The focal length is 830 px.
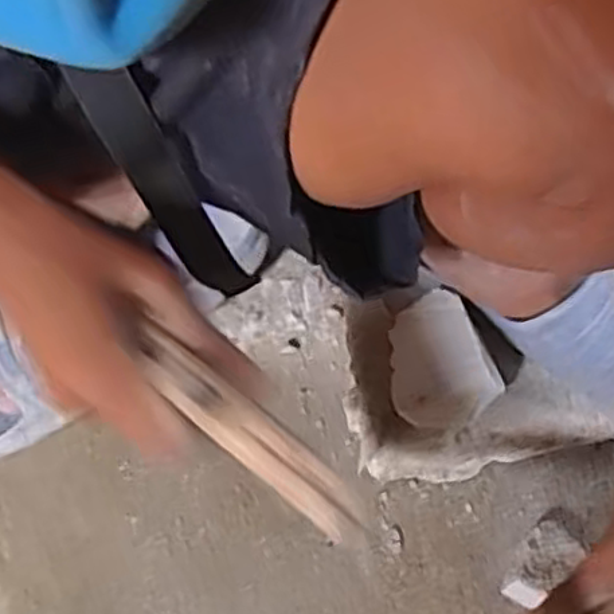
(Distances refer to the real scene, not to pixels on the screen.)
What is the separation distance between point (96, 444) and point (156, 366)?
28.6 centimetres

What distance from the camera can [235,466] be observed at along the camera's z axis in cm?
59.7

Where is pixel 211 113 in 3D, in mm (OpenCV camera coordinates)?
(-38, -81, 386)

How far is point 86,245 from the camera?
1.215 ft

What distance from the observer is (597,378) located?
45.4 cm

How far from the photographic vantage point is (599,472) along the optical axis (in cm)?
53.4

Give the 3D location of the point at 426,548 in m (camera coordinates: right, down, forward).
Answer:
(0.079, 0.160, 0.533)

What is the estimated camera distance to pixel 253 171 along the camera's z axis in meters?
0.38

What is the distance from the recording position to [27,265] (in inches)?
14.60

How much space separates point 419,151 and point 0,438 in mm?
462

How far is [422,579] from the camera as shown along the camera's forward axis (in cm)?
52.4

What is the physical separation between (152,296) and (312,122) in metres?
0.12

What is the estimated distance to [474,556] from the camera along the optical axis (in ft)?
1.71

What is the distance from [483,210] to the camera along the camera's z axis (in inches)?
9.57

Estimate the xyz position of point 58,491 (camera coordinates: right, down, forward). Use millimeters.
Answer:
(-170, 132, 614)
